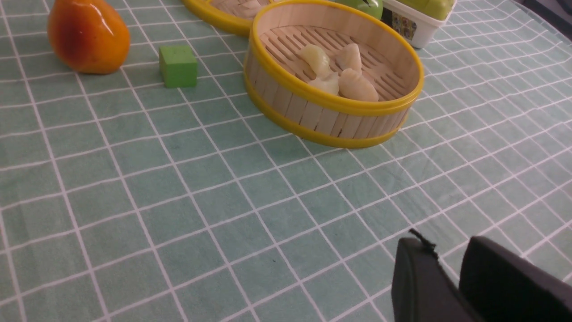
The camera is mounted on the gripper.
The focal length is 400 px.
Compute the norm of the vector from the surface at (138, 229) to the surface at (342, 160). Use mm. 235 mm.
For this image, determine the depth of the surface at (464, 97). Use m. 0.638 m.
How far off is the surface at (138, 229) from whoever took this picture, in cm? 34.7 cm.
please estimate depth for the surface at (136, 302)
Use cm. 30.6 cm.
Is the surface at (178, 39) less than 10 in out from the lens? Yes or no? No.
